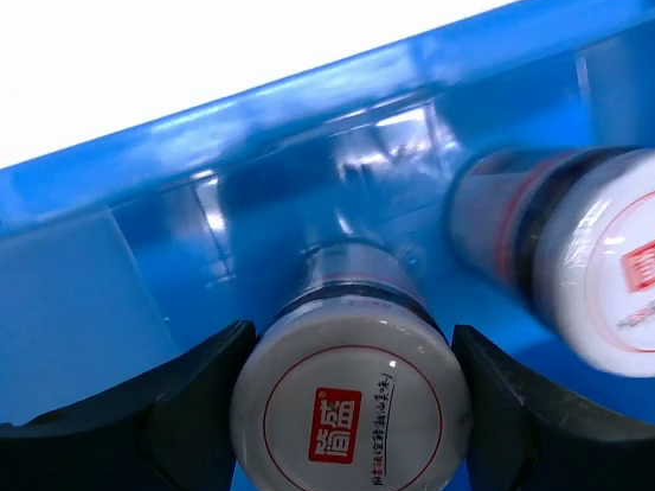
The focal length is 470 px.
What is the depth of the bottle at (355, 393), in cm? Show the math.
Physical size ≈ 5.6 cm
Endpoints: (261, 336), (462, 458)
Size in the image = √((462 − 261)² + (458 − 336)²) = 235 px
Distance from the camera = focal length × physical size ÷ size in the image = 470 × 5.6 ÷ 235 = 11.2 cm
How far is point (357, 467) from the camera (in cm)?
10.9
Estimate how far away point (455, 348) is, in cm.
13.8
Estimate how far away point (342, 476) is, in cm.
10.9
